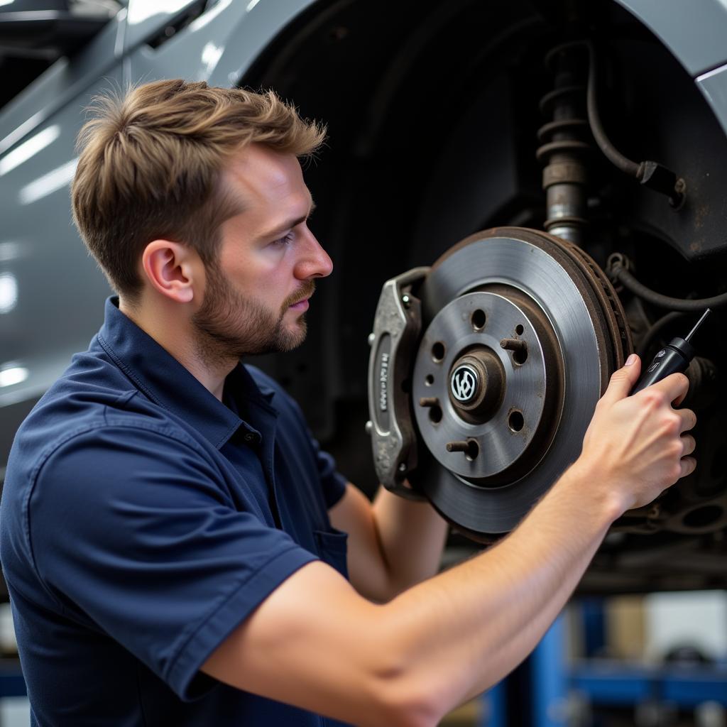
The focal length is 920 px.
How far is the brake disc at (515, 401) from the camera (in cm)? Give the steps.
Edge pixels: (497, 227), (497, 539)
Real span ≈ 32.1 cm
Apparent span = 539 - 227 = 312 px
Distance = focal length · real span / apparent span = 920 · 32.1 / 312 = 94.7 cm
